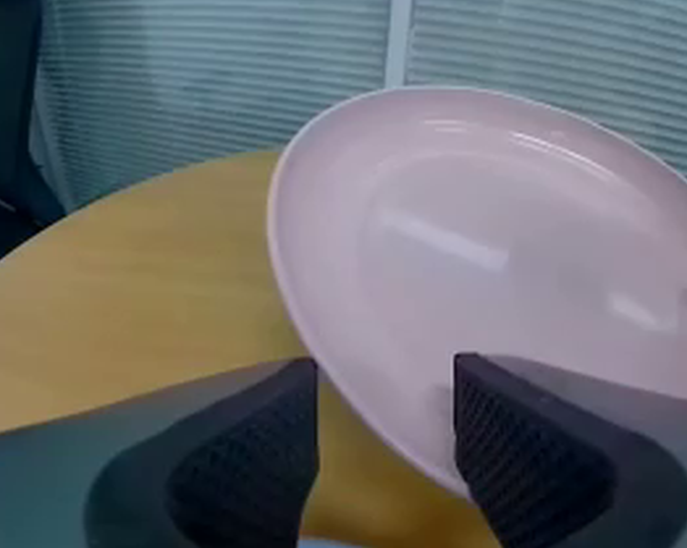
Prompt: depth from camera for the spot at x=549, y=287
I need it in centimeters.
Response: Approximately 16.3 cm

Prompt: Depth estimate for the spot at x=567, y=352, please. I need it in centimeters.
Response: Approximately 14.9 cm

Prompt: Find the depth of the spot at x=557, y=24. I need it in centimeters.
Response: Approximately 51.9 cm

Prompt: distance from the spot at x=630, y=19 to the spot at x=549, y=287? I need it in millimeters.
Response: Approximately 650 mm

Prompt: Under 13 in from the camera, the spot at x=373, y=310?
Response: Yes

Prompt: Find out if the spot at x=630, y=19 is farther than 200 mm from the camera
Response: Yes

